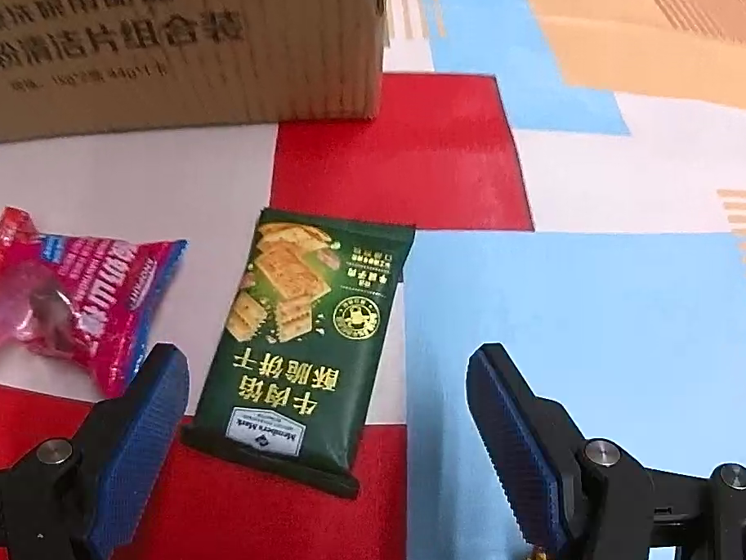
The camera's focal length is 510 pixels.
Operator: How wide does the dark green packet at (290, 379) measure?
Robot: 1.8 in
